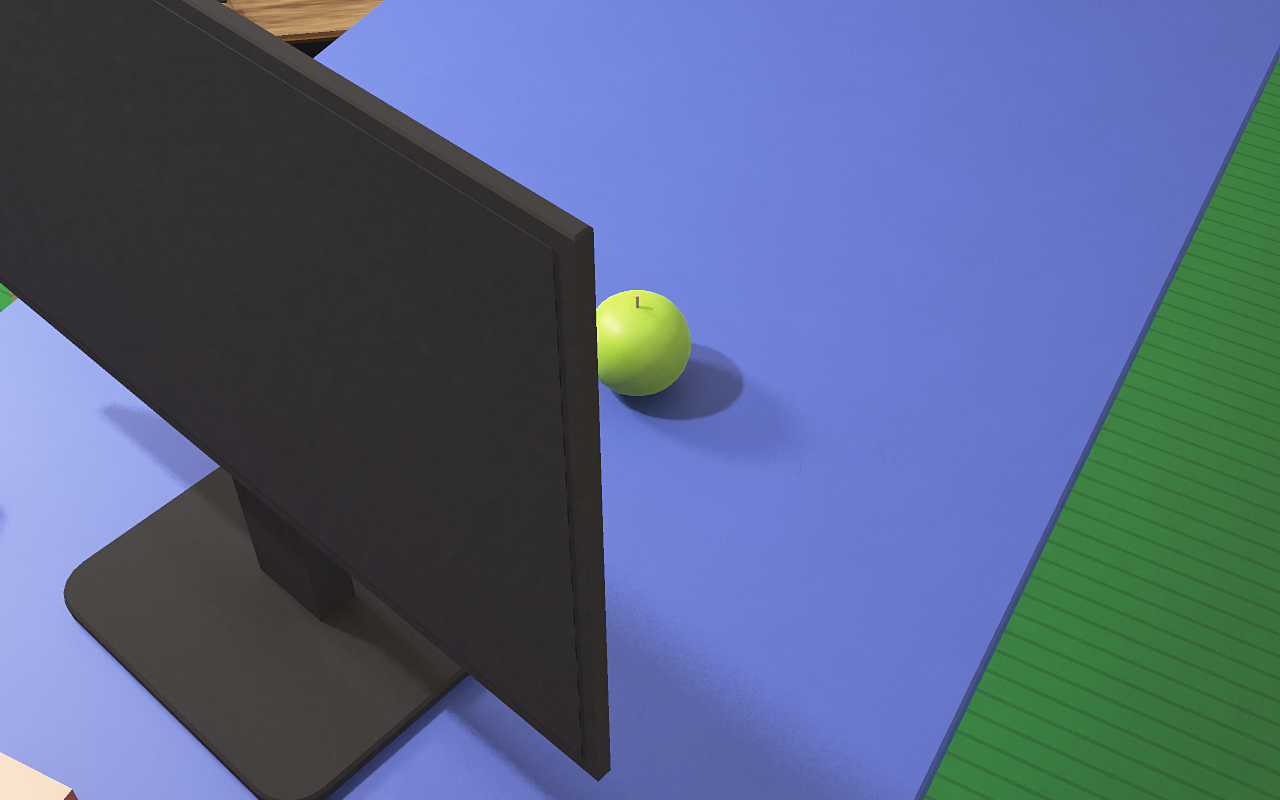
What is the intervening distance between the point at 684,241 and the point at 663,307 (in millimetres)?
146

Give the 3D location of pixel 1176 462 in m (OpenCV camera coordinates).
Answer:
(0.744, 0.087, 2.095)

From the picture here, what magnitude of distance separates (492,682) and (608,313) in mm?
325

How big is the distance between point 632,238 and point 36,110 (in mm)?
488

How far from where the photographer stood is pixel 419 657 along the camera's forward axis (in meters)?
0.834

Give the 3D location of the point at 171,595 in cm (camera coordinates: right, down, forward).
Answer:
(-26.7, 11.2, 86.3)

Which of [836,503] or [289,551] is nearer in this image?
[289,551]

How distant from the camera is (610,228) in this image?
109.5cm

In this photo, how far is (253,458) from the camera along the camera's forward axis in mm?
740

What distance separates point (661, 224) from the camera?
3.602ft

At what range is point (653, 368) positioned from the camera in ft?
3.091

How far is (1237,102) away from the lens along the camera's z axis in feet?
3.929

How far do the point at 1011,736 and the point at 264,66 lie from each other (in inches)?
59.35

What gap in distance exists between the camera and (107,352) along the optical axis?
0.810 metres

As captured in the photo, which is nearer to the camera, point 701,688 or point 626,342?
point 701,688

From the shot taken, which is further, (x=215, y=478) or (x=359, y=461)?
(x=215, y=478)

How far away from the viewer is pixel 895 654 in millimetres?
847
